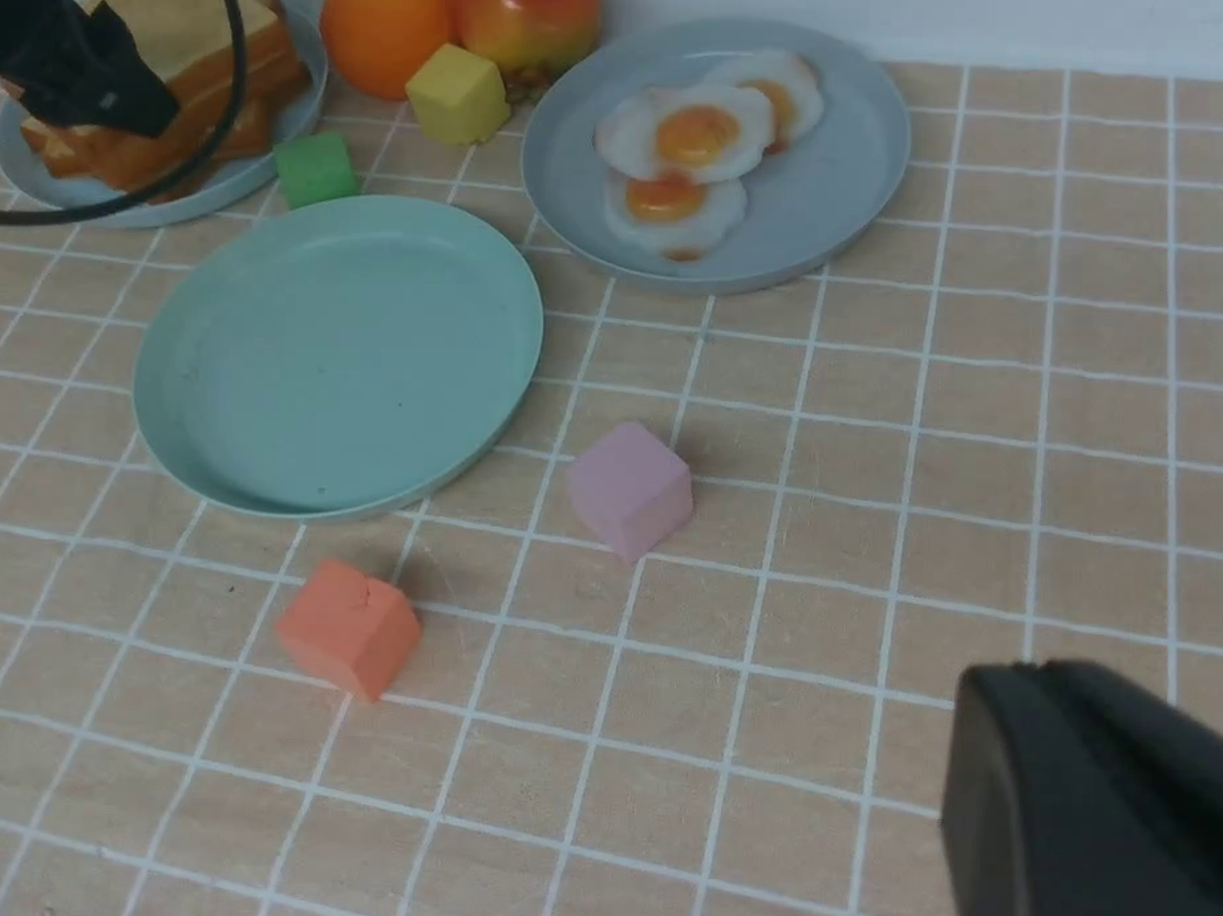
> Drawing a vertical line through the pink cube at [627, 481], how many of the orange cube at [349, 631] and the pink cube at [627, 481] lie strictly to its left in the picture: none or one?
one
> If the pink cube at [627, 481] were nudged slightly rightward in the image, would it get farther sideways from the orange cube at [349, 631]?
yes
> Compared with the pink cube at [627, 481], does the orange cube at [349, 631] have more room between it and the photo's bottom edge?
no
